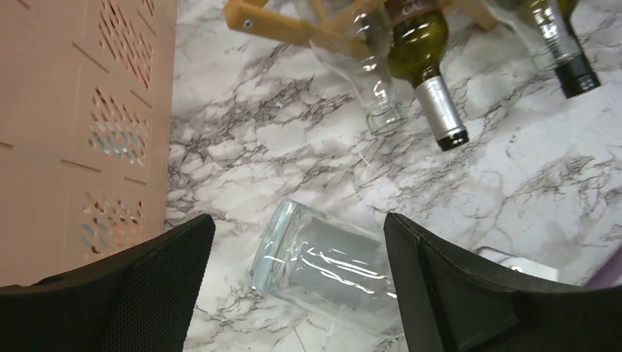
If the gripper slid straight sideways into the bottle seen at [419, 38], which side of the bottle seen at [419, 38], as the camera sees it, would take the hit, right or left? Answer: left
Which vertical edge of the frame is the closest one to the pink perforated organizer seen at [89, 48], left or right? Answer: left
